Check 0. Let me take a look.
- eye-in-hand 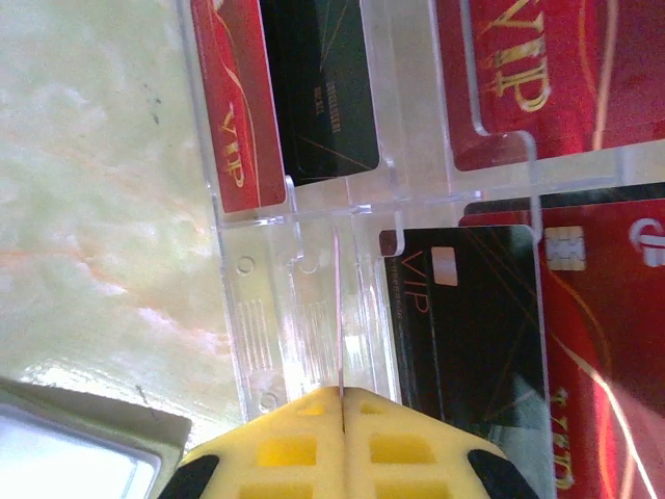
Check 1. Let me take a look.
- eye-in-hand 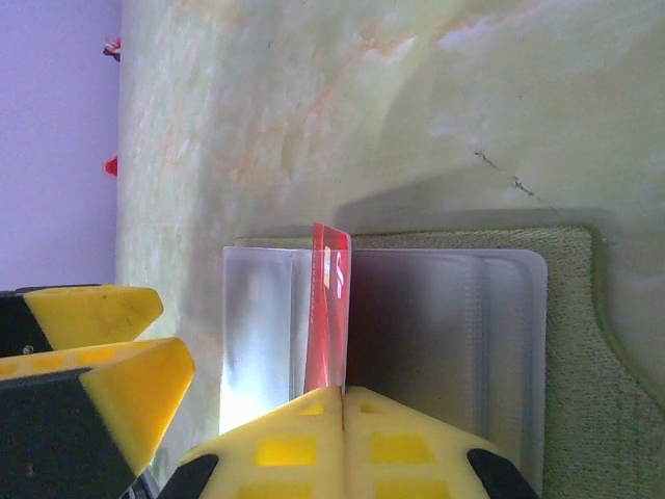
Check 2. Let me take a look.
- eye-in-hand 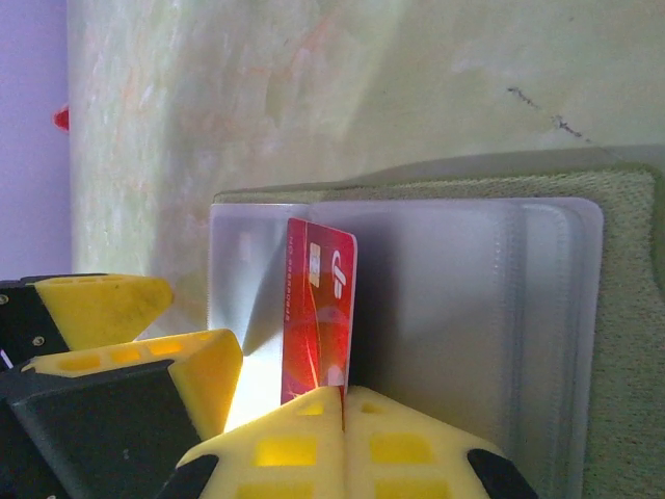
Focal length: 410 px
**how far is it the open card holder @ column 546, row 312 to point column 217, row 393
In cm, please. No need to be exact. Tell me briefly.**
10 cm

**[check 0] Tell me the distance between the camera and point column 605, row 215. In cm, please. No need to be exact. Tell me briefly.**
Roughly 9 cm.

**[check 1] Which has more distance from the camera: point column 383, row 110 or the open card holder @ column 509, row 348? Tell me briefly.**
Point column 383, row 110 sits farther back.

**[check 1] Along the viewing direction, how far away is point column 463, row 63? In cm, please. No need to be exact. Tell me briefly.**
10 cm or so.

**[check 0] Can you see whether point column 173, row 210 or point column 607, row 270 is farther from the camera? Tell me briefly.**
Probably point column 173, row 210.

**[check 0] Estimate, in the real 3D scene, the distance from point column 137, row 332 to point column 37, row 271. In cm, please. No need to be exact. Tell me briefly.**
roughly 4 cm

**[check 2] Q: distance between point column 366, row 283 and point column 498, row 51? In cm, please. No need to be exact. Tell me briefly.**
Estimated: 6 cm.

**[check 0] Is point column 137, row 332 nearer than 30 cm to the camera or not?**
Yep

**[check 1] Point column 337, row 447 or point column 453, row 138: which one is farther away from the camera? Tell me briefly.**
Point column 453, row 138 lies farther out.

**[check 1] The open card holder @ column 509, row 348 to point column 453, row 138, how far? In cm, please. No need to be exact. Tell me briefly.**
Approximately 5 cm.

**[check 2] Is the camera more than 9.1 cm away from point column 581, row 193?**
Nope

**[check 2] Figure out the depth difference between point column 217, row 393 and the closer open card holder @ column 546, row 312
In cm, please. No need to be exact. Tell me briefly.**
Roughly 5 cm farther from the camera.

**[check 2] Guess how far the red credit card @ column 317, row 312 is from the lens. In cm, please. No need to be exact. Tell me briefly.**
Looks like 11 cm.

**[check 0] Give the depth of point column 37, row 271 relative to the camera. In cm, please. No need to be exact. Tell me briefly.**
Estimated at 16 cm.

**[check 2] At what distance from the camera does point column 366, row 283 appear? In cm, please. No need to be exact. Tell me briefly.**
Approximately 11 cm.

